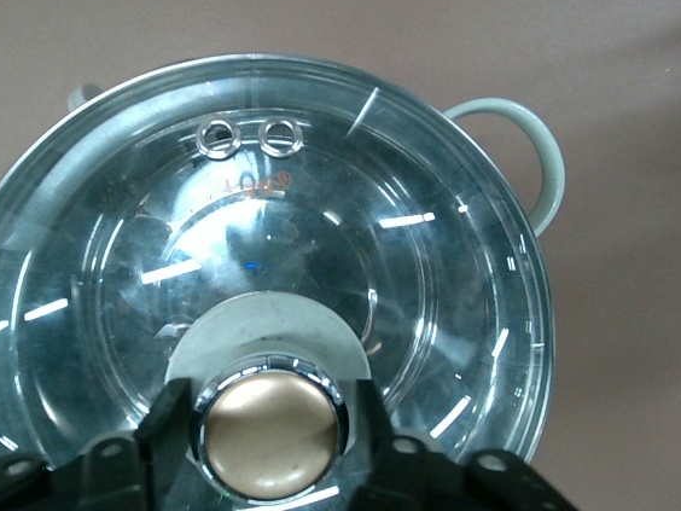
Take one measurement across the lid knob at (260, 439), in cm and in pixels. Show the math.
Actual size: about 4.0 cm
Opposite edges: (210, 465), (333, 404)
Apparent size = sqrt((333 - 210)^2 + (465 - 404)^2) = 137 px
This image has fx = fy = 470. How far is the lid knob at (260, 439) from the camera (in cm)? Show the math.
Distance from the camera = focal length * actual size / apparent size = 470 * 4.0 / 137 = 13.7 cm
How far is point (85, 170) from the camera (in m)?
0.181
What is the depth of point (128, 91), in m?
0.172
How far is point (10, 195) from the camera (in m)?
0.172
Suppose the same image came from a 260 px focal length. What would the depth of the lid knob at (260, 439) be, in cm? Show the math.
Distance from the camera = focal length * actual size / apparent size = 260 * 4.0 / 137 = 7.6 cm
